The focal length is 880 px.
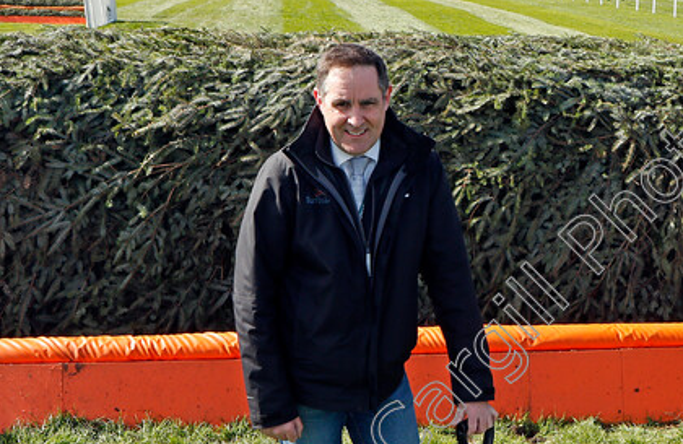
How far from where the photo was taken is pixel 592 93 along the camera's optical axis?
515 centimetres

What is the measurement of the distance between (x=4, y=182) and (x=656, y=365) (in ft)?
12.4

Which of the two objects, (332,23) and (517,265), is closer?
(517,265)

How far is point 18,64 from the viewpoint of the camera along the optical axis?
17.9 ft

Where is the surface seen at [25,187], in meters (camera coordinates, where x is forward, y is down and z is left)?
(5.22, -0.19, 1.81)

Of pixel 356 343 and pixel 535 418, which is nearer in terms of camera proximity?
pixel 356 343

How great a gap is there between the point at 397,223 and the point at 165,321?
9.30ft

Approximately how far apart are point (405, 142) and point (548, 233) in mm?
2552

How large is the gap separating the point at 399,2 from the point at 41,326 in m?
33.5

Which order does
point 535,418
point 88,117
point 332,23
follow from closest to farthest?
point 535,418, point 88,117, point 332,23

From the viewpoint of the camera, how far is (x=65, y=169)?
5.18 meters

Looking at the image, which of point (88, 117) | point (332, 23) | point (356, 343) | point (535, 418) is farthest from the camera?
point (332, 23)

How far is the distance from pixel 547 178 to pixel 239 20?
23.7m

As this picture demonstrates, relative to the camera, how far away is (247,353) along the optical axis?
8.80 feet

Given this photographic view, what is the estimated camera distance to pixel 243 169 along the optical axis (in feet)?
16.9

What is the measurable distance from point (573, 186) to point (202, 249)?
221cm

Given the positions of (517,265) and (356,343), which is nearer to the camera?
(356,343)

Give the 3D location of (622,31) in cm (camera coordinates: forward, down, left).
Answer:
(2179, -472, -698)

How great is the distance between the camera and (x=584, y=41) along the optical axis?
6.13 metres

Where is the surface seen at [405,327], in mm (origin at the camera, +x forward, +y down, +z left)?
(2812, 340, -208)

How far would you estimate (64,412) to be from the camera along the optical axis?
4517 millimetres

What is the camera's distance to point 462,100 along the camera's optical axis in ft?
17.0

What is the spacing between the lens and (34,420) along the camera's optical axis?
14.7 ft
